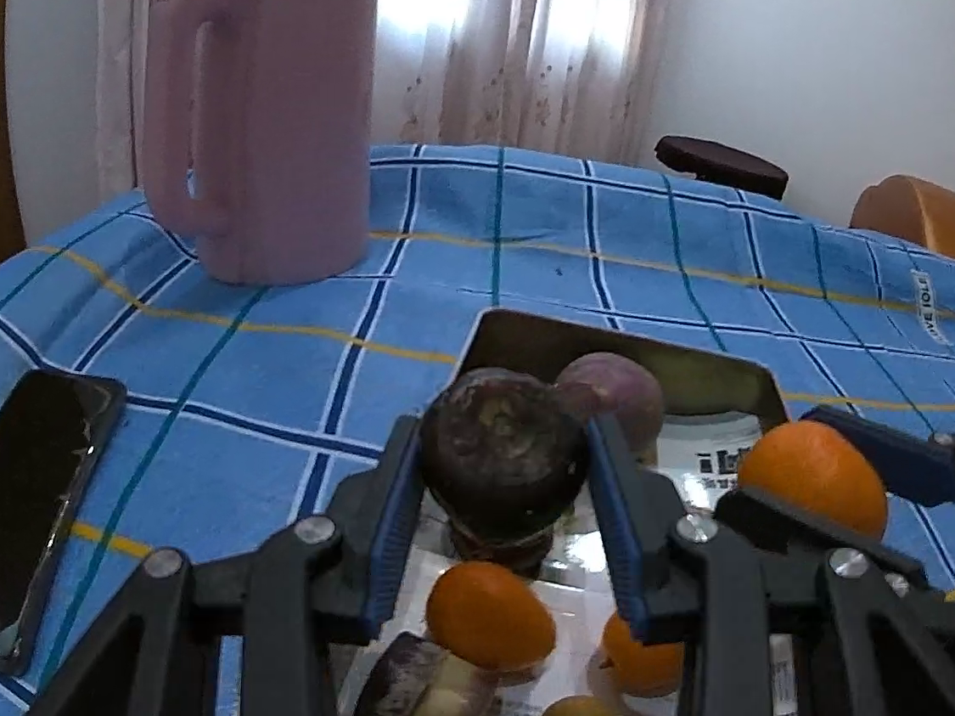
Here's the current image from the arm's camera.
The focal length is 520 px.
[request] For this photo, is the tall pink jug near [267, 119] or the dark wrinkled fruit near [503, 456] closer to the camera?
[reply] the dark wrinkled fruit
[request] What's the actual width across the dark wrinkled fruit near [503, 456]? Roughly is fine.
[reply] 0.03 meters
